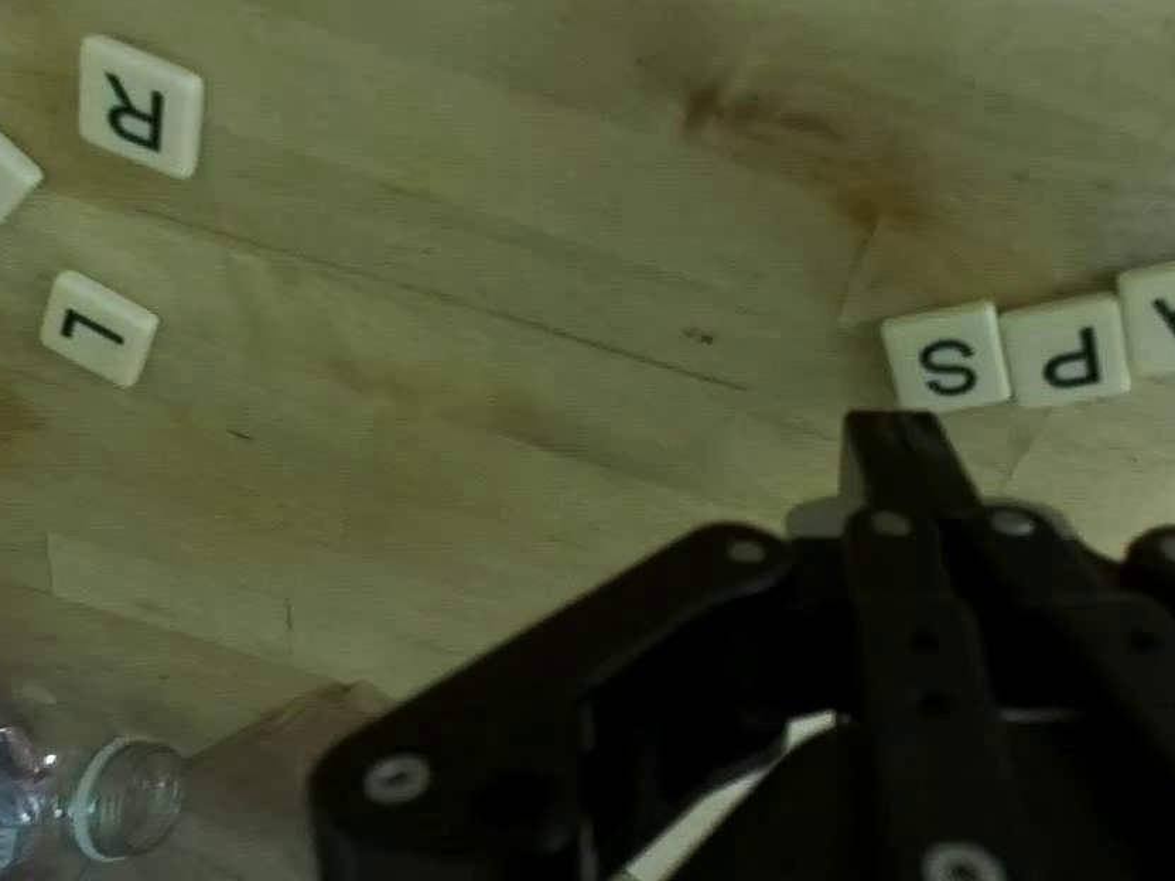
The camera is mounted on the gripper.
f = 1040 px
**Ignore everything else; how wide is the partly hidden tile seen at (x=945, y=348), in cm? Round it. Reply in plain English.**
The partly hidden tile seen at (x=945, y=348) measures 2 centimeters across.

